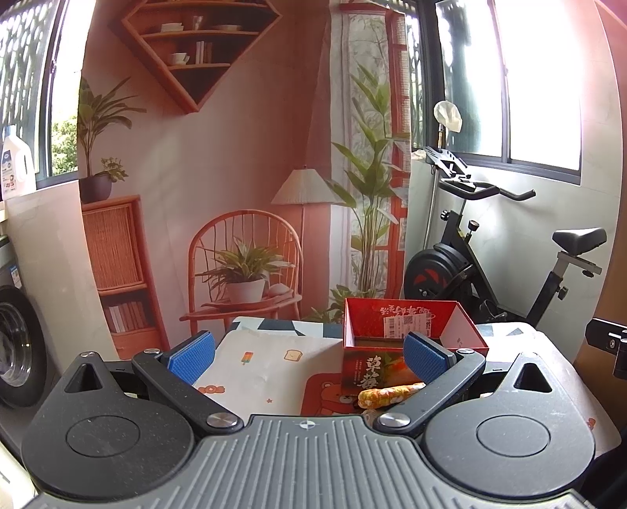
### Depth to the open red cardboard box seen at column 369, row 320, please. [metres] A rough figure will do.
The camera is 0.75 metres from the open red cardboard box seen at column 369, row 320.

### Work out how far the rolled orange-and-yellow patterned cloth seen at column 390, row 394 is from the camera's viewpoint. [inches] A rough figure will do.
17 inches, roughly.

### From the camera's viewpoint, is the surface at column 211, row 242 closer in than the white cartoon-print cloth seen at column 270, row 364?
No.

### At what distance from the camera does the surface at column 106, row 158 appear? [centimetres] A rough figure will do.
Close to 69 centimetres.

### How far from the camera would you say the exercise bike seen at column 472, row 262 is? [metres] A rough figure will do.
Close to 1.22 metres.

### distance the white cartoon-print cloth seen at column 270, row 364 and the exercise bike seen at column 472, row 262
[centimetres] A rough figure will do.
Close to 104 centimetres.

